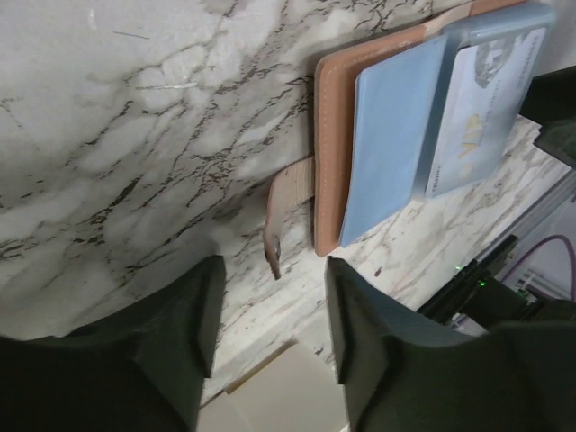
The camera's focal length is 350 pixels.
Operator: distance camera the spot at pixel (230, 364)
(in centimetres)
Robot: 20.6cm
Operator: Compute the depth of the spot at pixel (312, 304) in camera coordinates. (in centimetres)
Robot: 23.0cm
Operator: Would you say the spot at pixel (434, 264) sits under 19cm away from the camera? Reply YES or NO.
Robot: NO
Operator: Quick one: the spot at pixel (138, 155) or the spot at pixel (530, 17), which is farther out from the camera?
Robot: the spot at pixel (530, 17)
